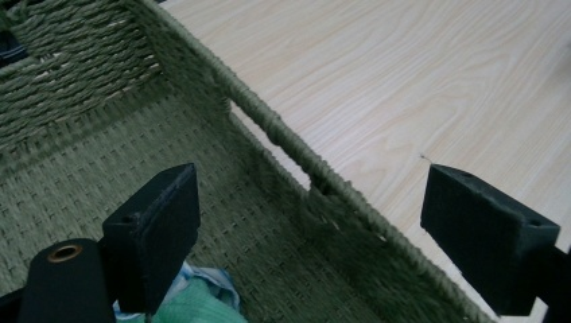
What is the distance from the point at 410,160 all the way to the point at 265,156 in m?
0.153

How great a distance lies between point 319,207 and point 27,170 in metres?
0.265

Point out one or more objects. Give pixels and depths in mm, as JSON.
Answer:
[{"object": "cloth", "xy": [202, 299], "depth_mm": 174}, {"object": "basket wall", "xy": [296, 148], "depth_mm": 139}]

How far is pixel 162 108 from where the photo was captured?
0.292 metres

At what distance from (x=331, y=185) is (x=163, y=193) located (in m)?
0.074

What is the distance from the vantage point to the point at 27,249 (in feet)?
0.728

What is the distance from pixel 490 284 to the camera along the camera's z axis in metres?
0.071

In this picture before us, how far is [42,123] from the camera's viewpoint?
27.0 cm

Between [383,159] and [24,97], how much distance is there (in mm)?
319

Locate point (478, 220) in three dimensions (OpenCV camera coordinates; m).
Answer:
(0.050, 0.015, 0.075)

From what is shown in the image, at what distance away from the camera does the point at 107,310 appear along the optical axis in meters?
0.047

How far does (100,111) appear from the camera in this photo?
11.39 inches

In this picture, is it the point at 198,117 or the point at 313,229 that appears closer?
the point at 313,229

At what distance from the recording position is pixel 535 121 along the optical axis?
29.9 centimetres

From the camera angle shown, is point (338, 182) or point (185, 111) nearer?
point (338, 182)

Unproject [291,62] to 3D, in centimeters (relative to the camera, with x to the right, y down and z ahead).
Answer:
(0.7, -11.4, 33.6)

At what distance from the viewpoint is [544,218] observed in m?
0.064
